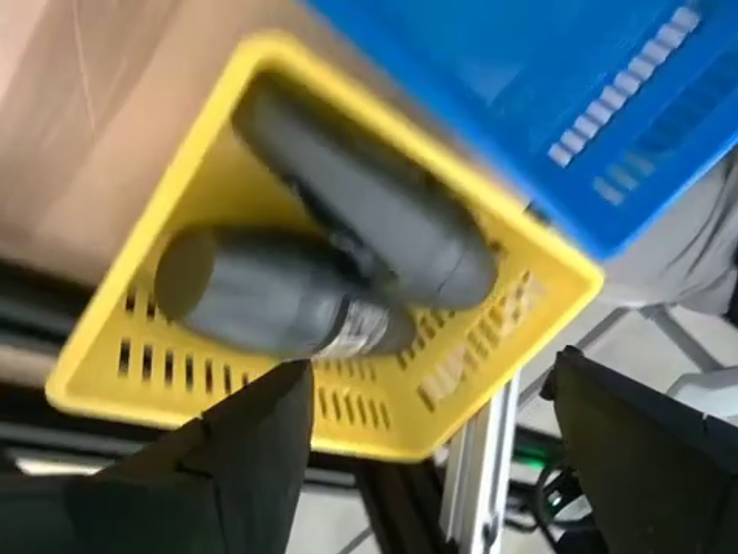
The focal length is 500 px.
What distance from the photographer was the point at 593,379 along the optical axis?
0.285 feet

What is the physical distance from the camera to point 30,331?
0.171 metres

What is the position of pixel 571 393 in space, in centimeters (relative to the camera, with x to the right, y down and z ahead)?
(3.8, 2.2, 9.3)

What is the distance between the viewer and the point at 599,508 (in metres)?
0.086

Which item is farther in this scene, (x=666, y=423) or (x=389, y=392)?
(x=389, y=392)

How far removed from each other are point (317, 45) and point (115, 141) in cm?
7.1

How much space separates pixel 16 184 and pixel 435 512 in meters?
0.192

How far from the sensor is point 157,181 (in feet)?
0.560

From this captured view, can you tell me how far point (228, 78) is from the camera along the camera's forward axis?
0.104m

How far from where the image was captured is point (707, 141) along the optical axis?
163 mm

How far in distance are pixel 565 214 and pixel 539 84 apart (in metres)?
0.064

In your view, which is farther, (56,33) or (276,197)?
(276,197)

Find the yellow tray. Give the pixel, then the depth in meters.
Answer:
[132,362], 0.160 meters

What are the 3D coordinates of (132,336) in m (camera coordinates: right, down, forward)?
(-0.078, 0.020, 0.166)

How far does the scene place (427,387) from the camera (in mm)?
213

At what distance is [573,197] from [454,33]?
0.236 ft

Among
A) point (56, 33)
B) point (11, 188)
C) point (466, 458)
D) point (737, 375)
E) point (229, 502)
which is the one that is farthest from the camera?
point (737, 375)

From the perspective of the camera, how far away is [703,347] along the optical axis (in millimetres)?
786
